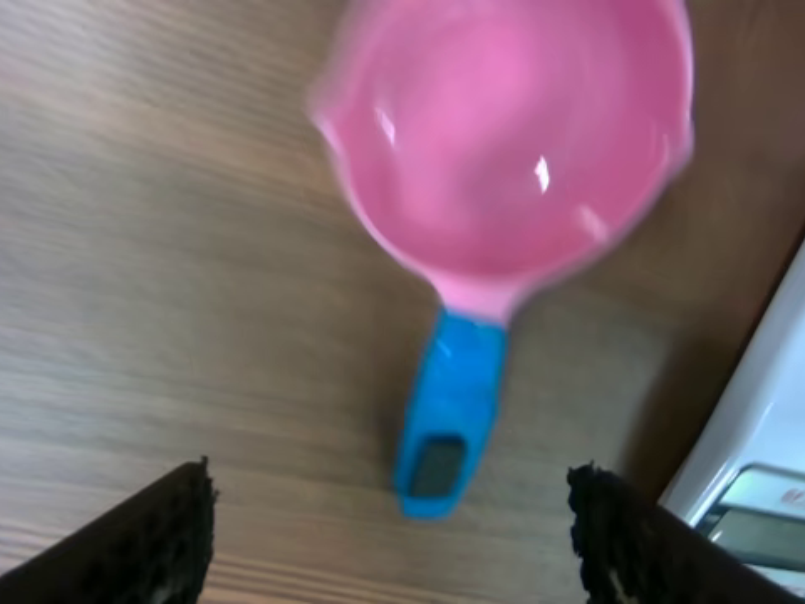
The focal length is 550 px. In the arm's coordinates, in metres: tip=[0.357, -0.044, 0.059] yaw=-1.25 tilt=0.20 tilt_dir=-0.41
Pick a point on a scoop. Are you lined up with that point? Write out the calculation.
Scoop: pixel (502, 106)
Spot straight below the gripper: (370, 343)
Gap right in the image ≈ 0.034 m
Gap up in the image ≈ 0.067 m
Image right, in the arm's axes = (cos(yaw), sin(yaw)) = (cos(-1.25), sin(-1.25)) = (0.315, -0.949)
Image up, in the arm's axes = (-sin(yaw), cos(yaw)) = (0.949, 0.315)
Move = gap right * image right + gap up * image up = 0.034 * (0.315, -0.949) + 0.067 * (0.949, 0.315) = (0.074, -0.011) m
Target = tip + move = (0.357, -0.044) + (0.074, -0.011) = (0.431, -0.055) m
Length of the move = sqrt(0.074^2 + (-0.011)^2) = 0.075 m
Lined up (within 0.02 m)? 0.075 >= 0.02, so no
